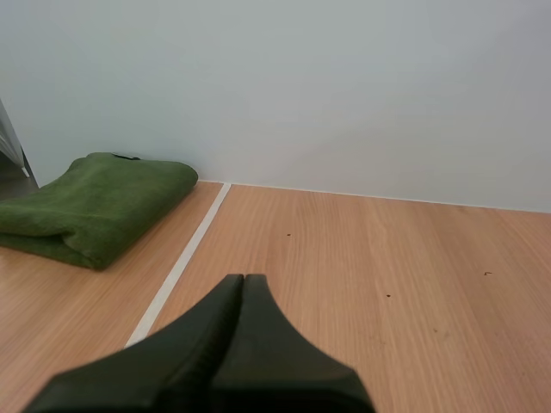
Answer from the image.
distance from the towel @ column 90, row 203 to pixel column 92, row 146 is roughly 0.182 m
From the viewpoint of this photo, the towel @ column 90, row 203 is 0.369 m away.
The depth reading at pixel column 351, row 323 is 0.287 m.
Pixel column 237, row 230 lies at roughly 0.404 m from the camera.
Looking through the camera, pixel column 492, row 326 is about 0.288 m away.
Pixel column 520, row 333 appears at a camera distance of 0.282 m.
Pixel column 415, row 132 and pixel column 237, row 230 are 0.260 m apart.
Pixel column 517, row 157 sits 0.429 m from the camera.
